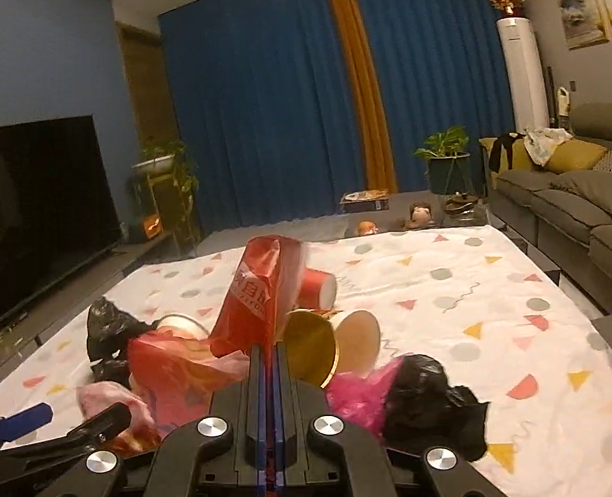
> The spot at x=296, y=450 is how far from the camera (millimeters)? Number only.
74
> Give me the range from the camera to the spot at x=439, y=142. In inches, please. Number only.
54.8
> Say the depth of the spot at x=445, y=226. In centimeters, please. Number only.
96.2
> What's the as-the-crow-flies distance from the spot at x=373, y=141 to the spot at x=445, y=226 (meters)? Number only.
2.317
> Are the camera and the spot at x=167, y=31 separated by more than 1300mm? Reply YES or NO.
YES.
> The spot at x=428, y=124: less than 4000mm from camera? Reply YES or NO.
YES.
